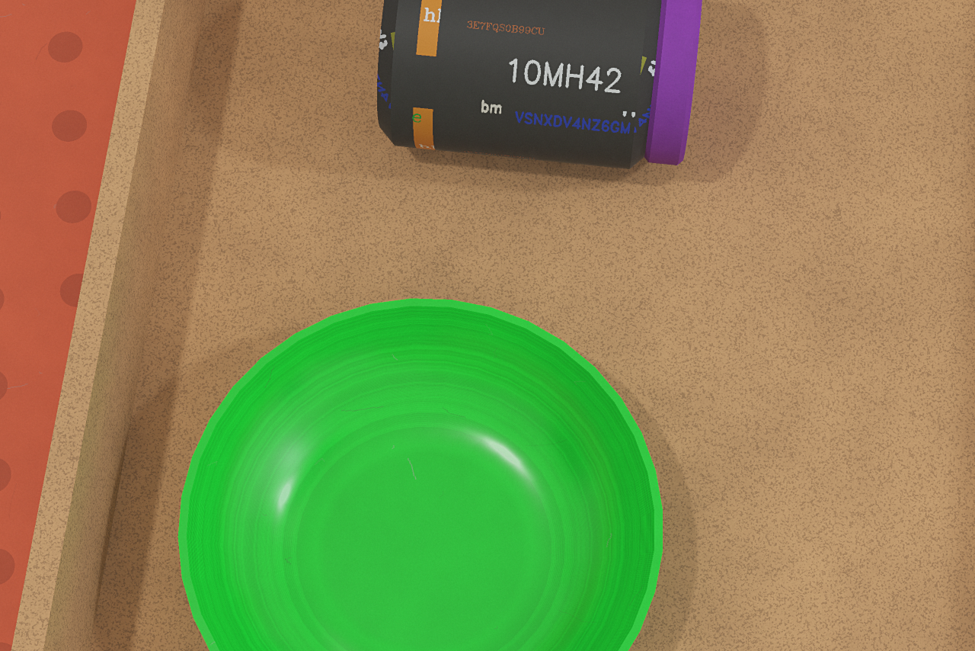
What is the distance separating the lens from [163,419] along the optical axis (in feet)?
2.765

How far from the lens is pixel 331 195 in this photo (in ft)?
2.872

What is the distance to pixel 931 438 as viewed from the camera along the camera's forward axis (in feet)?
2.748

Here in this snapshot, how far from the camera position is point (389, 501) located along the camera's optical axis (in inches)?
32.53

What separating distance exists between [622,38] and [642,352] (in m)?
0.123

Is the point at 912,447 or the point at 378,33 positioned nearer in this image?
the point at 912,447

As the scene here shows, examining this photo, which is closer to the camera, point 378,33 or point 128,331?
point 128,331

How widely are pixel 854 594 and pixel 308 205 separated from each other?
25.9 centimetres

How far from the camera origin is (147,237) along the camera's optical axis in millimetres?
838

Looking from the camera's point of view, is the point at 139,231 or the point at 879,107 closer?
the point at 139,231

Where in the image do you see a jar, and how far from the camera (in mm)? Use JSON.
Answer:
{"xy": [540, 78], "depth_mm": 813}

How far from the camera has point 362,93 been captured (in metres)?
0.892

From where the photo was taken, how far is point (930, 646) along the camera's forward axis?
0.809 meters

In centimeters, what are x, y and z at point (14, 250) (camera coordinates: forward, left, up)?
(87.1, 18.5, 2.9)

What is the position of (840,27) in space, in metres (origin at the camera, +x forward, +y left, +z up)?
(0.901, -0.143, 0.121)

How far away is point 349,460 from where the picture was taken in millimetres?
832

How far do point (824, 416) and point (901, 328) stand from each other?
0.047 metres

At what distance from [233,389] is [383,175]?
0.120m
